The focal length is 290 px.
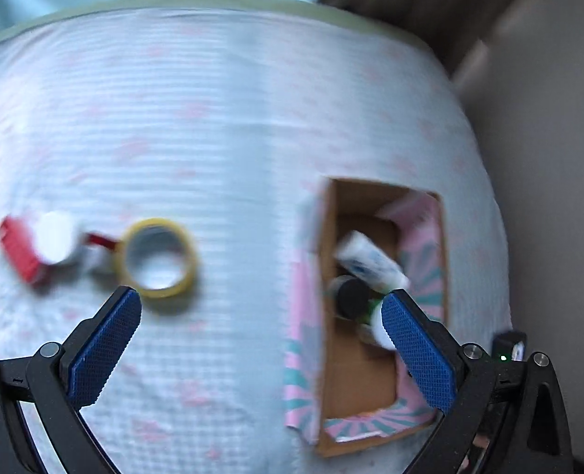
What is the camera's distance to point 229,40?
0.44 metres

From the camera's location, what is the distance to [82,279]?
1.023ft

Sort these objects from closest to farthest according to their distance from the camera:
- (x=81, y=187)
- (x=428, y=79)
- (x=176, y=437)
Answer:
(x=176, y=437)
(x=81, y=187)
(x=428, y=79)

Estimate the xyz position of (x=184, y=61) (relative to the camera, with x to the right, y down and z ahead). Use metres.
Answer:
(-0.186, -0.310, 0.411)

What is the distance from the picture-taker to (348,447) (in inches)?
10.38

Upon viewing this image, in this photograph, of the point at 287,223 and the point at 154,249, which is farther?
the point at 287,223

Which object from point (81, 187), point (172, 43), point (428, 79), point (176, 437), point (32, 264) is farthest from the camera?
point (428, 79)

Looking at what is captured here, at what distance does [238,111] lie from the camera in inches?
16.46

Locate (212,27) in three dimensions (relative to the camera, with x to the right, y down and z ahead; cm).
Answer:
(-14.7, -41.1, 43.9)

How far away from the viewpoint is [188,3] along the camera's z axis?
44.0cm

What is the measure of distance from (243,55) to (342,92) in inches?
7.72

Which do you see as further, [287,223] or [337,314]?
[287,223]

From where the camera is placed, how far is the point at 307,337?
1.047ft

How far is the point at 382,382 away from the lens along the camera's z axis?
0.38m

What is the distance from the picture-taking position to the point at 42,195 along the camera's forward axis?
1.011 ft

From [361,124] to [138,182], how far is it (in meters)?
0.38

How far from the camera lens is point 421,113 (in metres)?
0.52

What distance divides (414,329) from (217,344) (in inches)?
12.34

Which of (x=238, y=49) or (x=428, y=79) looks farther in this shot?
(x=428, y=79)

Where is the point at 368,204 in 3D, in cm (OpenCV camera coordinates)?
(10.6, -4.3, 38.5)

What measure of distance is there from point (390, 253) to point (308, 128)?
0.24m

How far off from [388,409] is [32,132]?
737mm

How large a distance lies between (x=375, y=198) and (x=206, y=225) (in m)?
0.23
